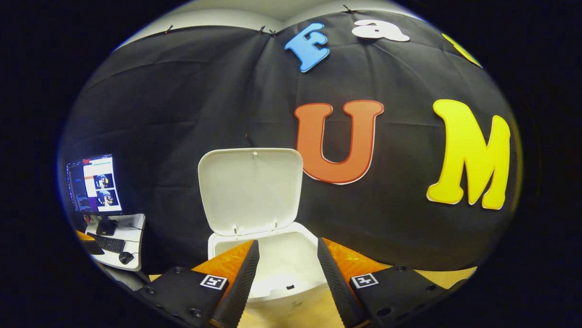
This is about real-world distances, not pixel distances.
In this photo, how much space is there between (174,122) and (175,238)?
0.867 m

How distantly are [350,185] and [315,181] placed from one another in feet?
0.377

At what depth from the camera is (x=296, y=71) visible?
0.531 meters

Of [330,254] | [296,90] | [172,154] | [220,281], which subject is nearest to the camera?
[220,281]

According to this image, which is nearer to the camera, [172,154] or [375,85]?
[375,85]

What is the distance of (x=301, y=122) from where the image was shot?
1.678 feet

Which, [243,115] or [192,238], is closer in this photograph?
[243,115]

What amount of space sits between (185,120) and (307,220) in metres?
0.888

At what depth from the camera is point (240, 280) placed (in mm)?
66

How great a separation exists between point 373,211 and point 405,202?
0.102 metres

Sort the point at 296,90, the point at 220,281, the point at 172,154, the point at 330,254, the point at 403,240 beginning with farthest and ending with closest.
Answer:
the point at 172,154 > the point at 296,90 > the point at 403,240 > the point at 330,254 > the point at 220,281

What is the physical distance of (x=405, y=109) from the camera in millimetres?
301

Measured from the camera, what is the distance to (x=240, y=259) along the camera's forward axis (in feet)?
0.314

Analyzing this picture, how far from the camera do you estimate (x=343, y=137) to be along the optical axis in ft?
1.425

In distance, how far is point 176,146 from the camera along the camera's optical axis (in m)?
0.744

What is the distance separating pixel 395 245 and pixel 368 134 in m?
0.393

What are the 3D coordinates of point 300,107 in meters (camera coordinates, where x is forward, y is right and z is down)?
(0.514, 0.033, -0.226)

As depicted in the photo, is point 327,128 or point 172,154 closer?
point 327,128

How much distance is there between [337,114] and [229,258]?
464 millimetres

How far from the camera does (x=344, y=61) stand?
0.380 meters

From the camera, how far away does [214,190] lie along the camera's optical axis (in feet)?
0.773

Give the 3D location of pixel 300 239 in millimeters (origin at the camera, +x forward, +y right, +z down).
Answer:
(338, 25, 210)

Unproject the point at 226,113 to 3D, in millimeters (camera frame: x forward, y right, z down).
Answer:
(623, -291, -265)
